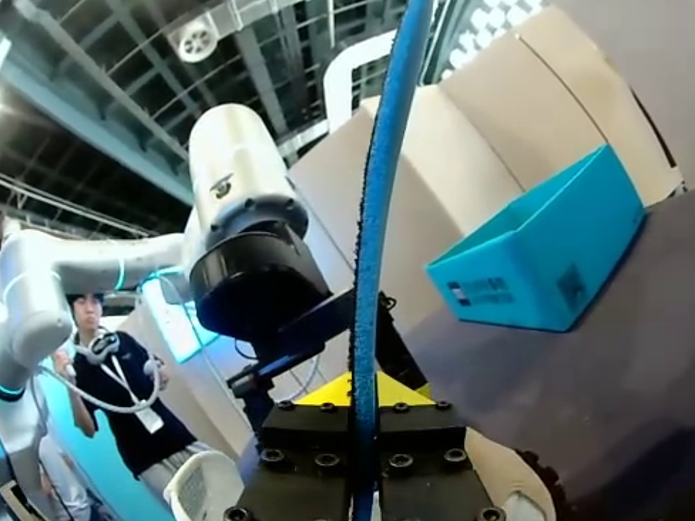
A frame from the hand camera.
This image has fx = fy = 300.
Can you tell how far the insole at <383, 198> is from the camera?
The insole at <383, 198> sits about 0.077 m away.
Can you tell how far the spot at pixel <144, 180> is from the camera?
The spot at pixel <144, 180> sits about 4.696 m away.
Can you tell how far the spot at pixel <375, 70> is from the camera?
The spot at pixel <375, 70> sits about 5.429 m away.
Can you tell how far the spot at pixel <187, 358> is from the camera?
The spot at pixel <187, 358> sits about 1.711 m away.
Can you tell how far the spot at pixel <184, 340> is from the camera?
The spot at pixel <184, 340> sits about 1.710 m away.
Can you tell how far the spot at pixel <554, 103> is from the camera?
The spot at pixel <554, 103> sits about 1.492 m away.
